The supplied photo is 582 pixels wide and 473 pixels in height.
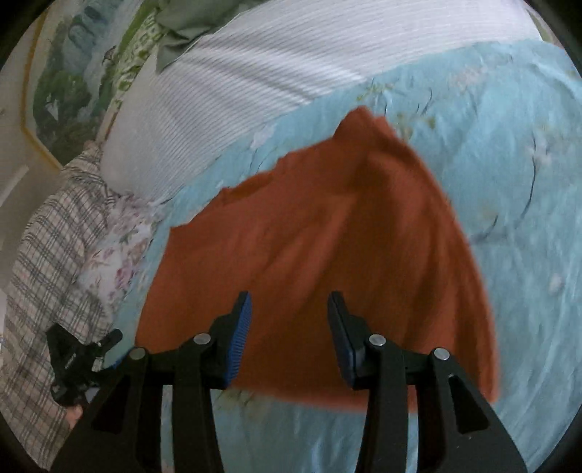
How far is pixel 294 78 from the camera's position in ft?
1.133

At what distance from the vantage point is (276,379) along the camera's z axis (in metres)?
0.148

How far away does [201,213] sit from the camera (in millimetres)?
403

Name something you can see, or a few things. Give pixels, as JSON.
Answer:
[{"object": "plaid cloth", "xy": [47, 262]}]

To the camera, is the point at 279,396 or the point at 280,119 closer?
the point at 279,396

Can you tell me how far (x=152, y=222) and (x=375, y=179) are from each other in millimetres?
711

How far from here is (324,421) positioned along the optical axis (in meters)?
0.102

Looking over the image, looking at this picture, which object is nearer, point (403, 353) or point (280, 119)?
point (403, 353)

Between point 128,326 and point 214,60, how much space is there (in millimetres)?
635

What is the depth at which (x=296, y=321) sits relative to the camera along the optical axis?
0.539ft

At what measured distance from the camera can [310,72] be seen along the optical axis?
331mm

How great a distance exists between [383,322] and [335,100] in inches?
13.85

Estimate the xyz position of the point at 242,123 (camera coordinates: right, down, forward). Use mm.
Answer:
(-101, -257, 436)

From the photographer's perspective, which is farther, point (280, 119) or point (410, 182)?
point (280, 119)

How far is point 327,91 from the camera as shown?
0.352 meters

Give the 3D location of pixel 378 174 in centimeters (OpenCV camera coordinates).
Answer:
(7.6, -5.6, 17.3)

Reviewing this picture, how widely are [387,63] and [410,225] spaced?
350mm

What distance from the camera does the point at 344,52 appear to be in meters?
0.287
